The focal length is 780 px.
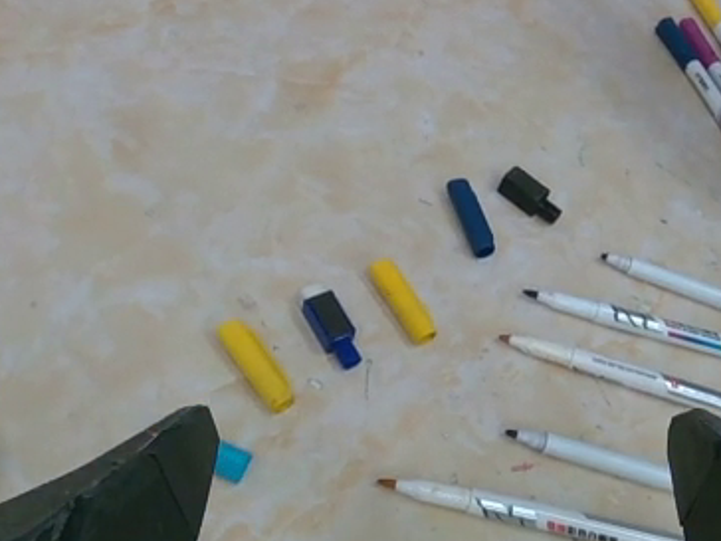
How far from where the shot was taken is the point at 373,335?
1.105 feet

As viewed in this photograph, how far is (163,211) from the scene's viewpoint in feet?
1.172

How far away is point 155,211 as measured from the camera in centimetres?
35.7

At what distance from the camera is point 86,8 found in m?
0.424

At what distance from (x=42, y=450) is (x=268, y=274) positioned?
4.51 inches

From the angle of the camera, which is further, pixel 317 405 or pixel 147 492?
pixel 317 405

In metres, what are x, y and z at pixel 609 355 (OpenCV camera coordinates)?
(0.116, 0.040, 0.351)

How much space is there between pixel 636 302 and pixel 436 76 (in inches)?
6.70

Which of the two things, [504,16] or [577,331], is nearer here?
[577,331]

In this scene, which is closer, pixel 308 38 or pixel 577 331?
pixel 577 331

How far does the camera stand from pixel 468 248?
37.3 centimetres

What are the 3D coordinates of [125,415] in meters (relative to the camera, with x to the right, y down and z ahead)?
(-0.088, 0.055, 0.299)

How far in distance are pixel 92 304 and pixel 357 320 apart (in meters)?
0.108

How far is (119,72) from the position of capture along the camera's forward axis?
0.402m

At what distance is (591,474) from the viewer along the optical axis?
12.34 inches

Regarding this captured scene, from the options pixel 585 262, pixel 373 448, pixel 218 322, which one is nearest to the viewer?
pixel 373 448

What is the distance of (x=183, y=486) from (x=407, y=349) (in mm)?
208

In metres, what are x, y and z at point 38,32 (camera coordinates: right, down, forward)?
(-0.158, -0.116, 0.408)

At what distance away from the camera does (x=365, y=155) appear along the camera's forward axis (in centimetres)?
39.8

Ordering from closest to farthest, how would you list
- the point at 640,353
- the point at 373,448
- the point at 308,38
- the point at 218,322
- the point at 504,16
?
the point at 373,448 < the point at 218,322 < the point at 640,353 < the point at 308,38 < the point at 504,16

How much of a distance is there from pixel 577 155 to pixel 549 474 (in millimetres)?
192

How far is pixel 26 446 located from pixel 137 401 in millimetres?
41

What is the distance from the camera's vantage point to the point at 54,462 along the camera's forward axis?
28.5cm
